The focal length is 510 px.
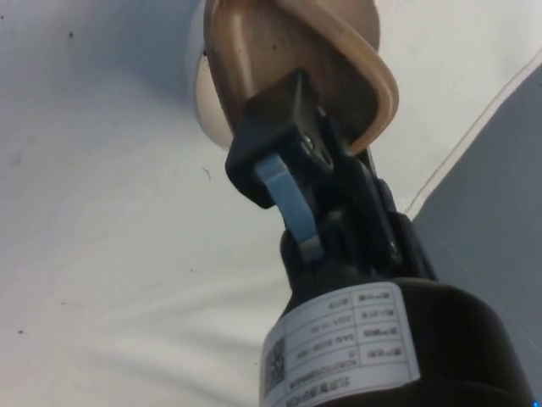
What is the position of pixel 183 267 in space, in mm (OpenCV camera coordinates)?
(-82, 50, 471)

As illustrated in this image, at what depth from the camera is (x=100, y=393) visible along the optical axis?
1.849 feet

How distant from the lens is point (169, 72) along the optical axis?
0.323 m

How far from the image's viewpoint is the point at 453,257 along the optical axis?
1222mm

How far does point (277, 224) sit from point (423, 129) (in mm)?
163

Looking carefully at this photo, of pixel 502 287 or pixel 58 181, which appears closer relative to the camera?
pixel 58 181

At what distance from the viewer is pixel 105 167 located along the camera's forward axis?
1.160ft

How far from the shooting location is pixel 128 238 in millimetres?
413

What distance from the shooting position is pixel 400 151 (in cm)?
49.1

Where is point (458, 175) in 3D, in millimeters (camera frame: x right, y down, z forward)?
(429, -85, 1195)

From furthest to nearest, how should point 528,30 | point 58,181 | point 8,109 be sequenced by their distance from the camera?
point 528,30 > point 58,181 > point 8,109

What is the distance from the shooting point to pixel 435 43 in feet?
1.339

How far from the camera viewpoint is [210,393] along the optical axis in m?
0.687

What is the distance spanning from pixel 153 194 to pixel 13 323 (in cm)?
16.3

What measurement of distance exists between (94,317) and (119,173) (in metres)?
0.168

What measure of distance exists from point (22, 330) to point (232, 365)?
0.953 ft

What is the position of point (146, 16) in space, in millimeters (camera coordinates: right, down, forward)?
(-71, -110, 291)

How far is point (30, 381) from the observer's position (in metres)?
0.493

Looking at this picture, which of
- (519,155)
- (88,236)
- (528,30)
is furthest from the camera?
(519,155)

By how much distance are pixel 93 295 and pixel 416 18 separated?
1.119 feet

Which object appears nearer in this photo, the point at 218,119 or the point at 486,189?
the point at 218,119

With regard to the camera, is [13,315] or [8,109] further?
[13,315]

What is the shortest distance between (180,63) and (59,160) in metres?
0.100
